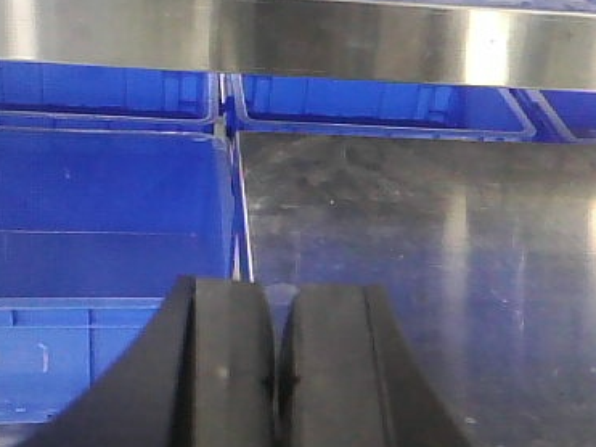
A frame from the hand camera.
Prompt: What distance separates the tabletop at (516, 277) from the camera (millimeters)?
Response: 454 millimetres

Prompt: Guess how far the open blue crate at (4, 246) is from the lens. Measure in millimeters.
Response: 999 millimetres

Prompt: For the steel shelf rail at (275, 21) and point (201, 346), which is farther from the camera?
Response: the steel shelf rail at (275, 21)

